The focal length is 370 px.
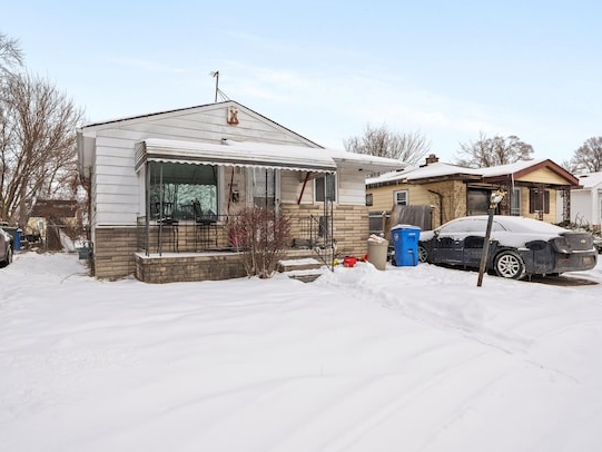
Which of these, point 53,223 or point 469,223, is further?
point 53,223

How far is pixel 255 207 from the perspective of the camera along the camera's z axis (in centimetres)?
768

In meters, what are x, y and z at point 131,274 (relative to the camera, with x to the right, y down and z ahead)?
(-3.94, 1.13, 8.54)

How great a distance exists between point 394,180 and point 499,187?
477 centimetres

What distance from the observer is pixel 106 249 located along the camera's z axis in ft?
27.0

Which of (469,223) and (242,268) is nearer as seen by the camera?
(242,268)

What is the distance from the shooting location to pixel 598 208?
23009 mm

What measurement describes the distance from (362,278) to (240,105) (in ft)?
19.1

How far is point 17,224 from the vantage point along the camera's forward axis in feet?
73.9

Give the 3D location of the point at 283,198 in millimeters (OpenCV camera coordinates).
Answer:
(-492, -741, 10104)

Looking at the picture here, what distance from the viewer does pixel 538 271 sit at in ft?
26.7

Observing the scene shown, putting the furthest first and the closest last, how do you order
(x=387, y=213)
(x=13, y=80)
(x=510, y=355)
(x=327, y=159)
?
1. (x=13, y=80)
2. (x=387, y=213)
3. (x=327, y=159)
4. (x=510, y=355)

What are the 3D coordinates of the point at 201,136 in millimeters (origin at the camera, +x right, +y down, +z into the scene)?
(-2525, -2278, 9397)

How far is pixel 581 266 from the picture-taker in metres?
8.01

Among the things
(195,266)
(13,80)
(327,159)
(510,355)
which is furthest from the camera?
(13,80)

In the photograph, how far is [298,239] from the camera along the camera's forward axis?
367 inches

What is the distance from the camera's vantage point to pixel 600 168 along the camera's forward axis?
45286 mm

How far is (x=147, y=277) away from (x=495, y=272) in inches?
306

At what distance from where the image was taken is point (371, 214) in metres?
17.7

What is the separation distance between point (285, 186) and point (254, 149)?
194cm

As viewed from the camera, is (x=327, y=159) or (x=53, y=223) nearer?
(x=327, y=159)

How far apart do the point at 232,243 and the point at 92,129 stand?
4042 mm

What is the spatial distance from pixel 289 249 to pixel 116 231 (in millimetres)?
3994
